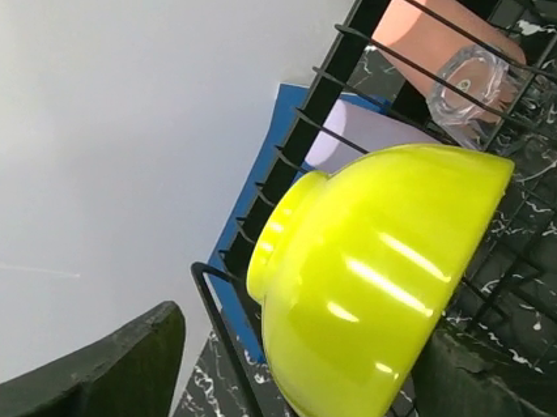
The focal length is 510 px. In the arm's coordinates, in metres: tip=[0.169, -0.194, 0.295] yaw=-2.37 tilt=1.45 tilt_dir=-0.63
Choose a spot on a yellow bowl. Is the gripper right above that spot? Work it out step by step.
Yellow bowl: pixel (371, 280)
Spot straight below the gripper: (294, 311)
Offset right in the picture: about 0.036 m
Offset up in the picture: about -0.003 m
Picture right, in the arm's axes = (cos(yaw), sin(yaw)) = (cos(-2.37), sin(-2.37)) = (-0.717, -0.697)
Picture up, in the arm's axes = (-sin(yaw), cos(yaw)) = (0.697, -0.717)
Move = offset right * picture right + offset up * picture up = 0.036 * (-0.717, -0.697) + (-0.003) * (0.697, -0.717) = (-0.028, -0.023) m
Goal = tip + move = (0.169, -0.194) + (-0.028, -0.023) = (0.141, -0.217) m
Distance to move = sqrt((-0.028)^2 + (-0.023)^2) = 0.036 m
Lined up (within 0.02 m)? 0.036 >= 0.02, so no
